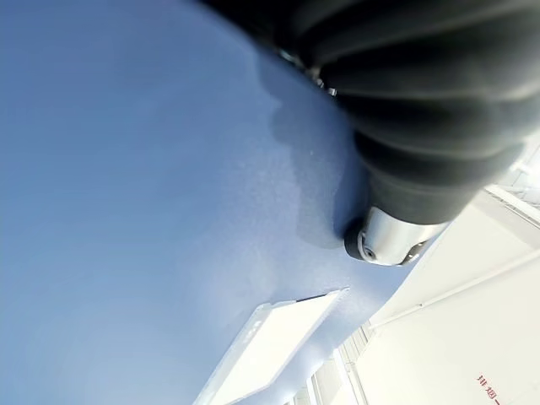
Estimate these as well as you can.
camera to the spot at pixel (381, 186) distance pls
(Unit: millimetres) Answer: 77 millimetres.
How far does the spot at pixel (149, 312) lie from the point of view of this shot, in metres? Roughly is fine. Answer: 0.10 metres.
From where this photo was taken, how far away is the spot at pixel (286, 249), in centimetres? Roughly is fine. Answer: 11 centimetres.
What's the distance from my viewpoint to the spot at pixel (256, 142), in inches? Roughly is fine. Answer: 3 inches.
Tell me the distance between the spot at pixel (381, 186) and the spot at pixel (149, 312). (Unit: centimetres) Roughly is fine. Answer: 9 centimetres.
